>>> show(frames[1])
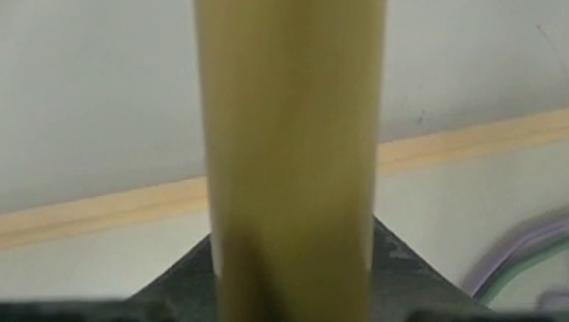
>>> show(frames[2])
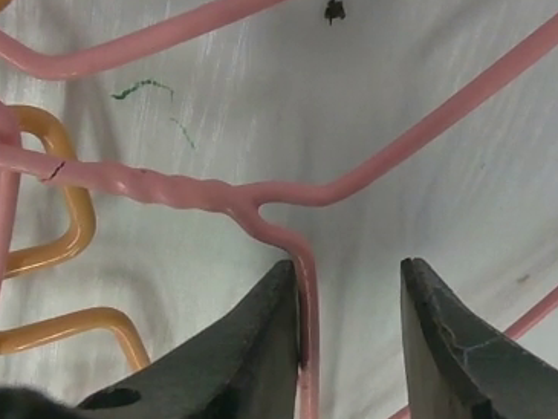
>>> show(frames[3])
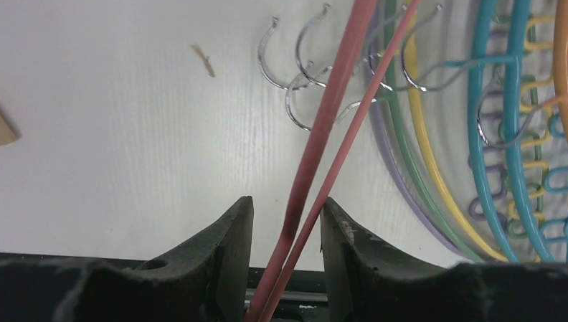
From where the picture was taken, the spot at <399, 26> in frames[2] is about 122 mm away.
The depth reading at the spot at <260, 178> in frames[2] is 138 mm.
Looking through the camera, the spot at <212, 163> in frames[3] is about 287 mm away.
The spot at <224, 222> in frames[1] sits 67 mm from the camera.
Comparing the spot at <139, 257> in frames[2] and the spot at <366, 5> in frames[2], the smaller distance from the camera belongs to the spot at <366, 5> in frames[2].
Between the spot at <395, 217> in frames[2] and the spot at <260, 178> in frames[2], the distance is 32 mm.
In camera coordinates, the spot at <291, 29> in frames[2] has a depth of 121 mm.
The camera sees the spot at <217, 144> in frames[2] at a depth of 132 mm.
